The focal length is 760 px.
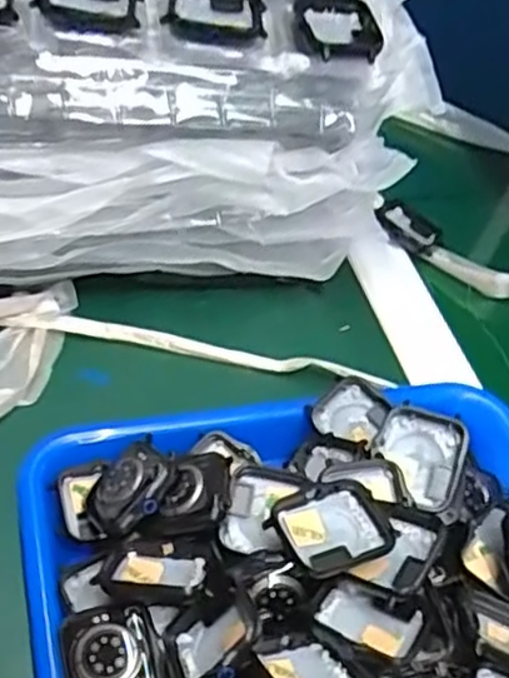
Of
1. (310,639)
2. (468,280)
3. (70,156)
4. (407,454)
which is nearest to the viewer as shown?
(310,639)

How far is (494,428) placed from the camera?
0.398 meters

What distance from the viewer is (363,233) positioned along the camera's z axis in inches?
18.69

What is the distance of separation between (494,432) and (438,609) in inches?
4.98

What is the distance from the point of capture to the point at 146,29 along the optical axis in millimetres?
373

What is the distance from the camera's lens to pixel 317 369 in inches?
16.69

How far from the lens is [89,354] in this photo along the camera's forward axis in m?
0.425

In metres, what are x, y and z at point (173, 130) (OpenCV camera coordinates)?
(-0.042, -0.102, 0.394)

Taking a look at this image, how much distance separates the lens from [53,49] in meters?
0.364

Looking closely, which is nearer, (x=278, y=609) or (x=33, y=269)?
(x=278, y=609)

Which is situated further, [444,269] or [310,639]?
[444,269]

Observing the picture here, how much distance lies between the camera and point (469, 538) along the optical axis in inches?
13.43

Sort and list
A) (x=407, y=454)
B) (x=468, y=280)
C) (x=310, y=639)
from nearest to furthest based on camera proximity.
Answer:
(x=310, y=639) < (x=407, y=454) < (x=468, y=280)

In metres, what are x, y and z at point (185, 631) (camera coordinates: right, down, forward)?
(-0.027, 0.117, 0.288)

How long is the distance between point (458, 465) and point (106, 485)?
0.508 feet

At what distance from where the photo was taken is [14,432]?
393 mm

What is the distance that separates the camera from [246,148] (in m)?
0.400

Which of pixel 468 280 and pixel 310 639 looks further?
pixel 468 280

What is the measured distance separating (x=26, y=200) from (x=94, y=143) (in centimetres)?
4.7

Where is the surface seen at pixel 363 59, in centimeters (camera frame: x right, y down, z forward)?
(4.8, -12.7, 38.1)

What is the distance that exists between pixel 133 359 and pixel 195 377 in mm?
37

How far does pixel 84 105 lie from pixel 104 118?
0.011 m

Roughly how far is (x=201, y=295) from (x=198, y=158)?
0.093m
